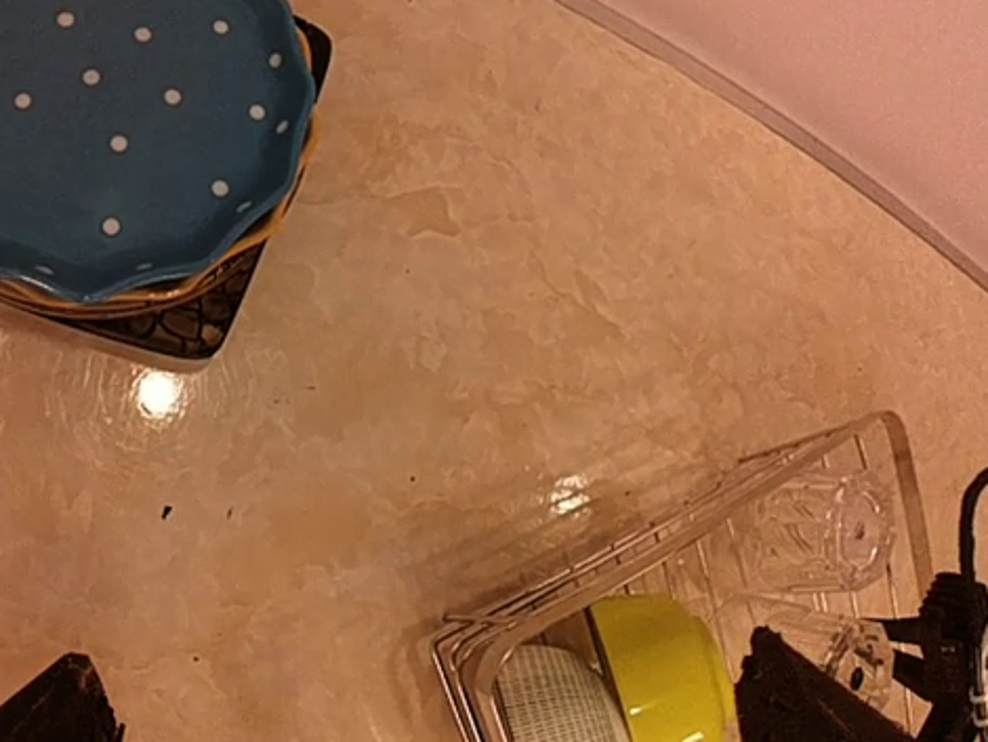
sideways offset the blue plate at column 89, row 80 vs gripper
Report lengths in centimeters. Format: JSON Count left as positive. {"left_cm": 14.1}
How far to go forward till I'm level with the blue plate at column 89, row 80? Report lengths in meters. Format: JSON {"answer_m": 0.248}
